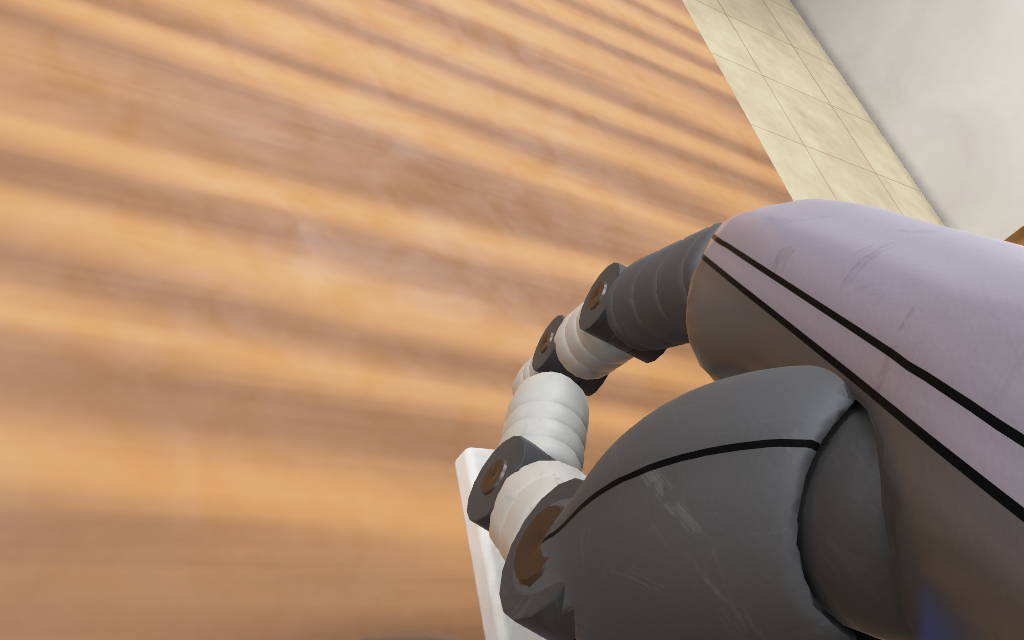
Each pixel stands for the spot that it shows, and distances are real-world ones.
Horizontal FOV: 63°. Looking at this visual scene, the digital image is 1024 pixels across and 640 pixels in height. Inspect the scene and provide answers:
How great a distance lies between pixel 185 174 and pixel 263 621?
17.1 centimetres

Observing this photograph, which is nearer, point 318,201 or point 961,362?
point 961,362

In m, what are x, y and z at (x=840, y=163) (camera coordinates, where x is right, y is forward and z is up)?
(1.183, 3.012, 0.564)

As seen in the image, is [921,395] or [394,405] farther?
[394,405]

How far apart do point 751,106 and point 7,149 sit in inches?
114.01

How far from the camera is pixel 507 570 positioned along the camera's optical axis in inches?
4.57

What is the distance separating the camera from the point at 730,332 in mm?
104

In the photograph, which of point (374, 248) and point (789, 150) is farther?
point (789, 150)

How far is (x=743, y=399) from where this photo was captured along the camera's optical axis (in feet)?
0.269

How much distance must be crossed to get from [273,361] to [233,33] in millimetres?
181

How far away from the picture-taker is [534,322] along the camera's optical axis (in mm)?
364

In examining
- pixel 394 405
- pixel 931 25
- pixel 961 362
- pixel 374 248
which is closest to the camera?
pixel 961 362

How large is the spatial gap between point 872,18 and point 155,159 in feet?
12.840

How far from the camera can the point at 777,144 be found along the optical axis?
281.5cm

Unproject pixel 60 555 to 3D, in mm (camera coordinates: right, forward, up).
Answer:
(-115, 213, -60)

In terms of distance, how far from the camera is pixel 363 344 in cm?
30.7

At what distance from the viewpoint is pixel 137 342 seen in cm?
26.1

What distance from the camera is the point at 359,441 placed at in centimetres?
28.1

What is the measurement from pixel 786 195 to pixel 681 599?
1.789 feet

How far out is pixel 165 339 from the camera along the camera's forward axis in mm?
267

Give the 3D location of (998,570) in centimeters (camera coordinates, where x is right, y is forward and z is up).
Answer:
(3.1, 5.4, -1.6)

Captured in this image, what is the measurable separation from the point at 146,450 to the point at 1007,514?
0.234 m

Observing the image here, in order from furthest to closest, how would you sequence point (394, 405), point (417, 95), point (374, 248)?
point (417, 95) > point (374, 248) > point (394, 405)
